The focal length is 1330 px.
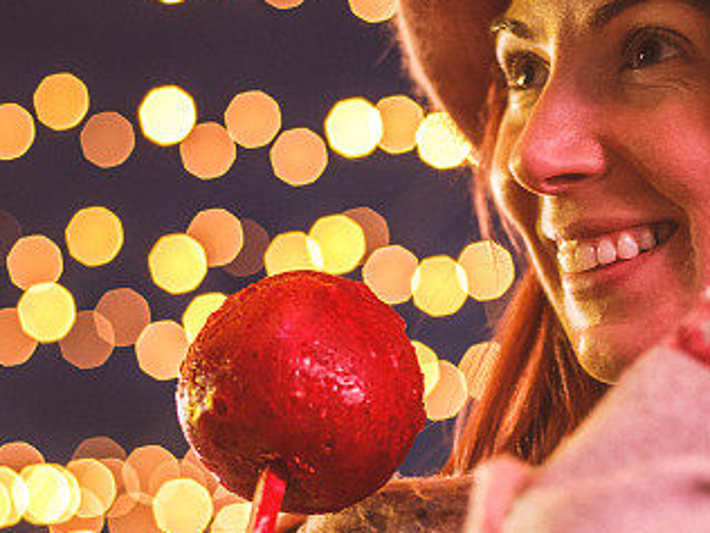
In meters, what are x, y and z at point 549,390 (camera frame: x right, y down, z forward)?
(0.18, 0.12, 1.23)

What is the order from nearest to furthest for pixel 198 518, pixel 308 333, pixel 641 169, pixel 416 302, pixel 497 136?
pixel 308 333, pixel 641 169, pixel 497 136, pixel 416 302, pixel 198 518

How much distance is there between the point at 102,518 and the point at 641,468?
3.06 m

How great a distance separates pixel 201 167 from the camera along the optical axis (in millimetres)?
2834

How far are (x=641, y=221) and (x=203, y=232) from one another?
6.58 ft

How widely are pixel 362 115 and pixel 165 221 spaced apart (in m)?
0.51

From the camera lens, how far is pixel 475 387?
1.44 meters

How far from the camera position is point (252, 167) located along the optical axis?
2790 millimetres

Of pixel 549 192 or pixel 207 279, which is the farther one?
pixel 207 279

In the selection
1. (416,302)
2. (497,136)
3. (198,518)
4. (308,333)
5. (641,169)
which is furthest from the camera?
(198,518)

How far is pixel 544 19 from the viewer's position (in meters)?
1.01

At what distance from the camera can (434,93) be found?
1.29m

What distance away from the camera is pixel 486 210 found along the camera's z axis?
1459 millimetres

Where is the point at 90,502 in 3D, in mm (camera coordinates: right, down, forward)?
(-653, 586, 3325)

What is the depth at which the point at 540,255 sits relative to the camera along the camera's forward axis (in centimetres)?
108

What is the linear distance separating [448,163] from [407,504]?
4.12 ft

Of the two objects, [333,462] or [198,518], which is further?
[198,518]

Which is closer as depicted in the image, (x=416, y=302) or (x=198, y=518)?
(x=416, y=302)

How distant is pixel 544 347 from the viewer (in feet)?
4.09

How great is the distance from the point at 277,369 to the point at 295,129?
2001 millimetres

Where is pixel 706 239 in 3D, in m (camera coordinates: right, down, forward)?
(0.25, -0.02, 0.93)

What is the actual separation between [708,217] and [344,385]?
0.31 metres

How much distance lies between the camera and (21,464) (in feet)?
10.6
